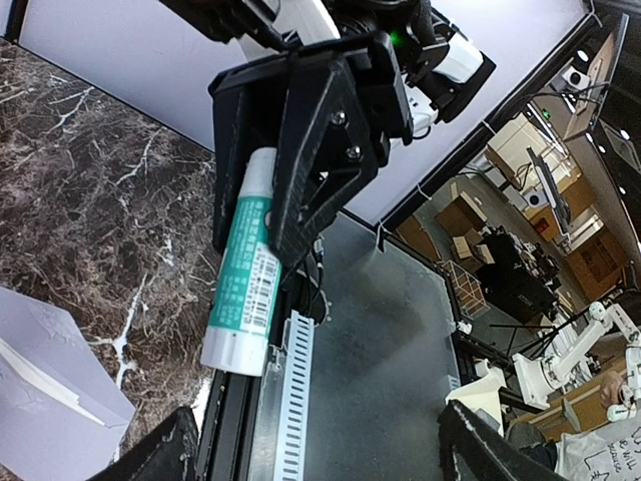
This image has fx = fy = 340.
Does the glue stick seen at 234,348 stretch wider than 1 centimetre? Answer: Yes.
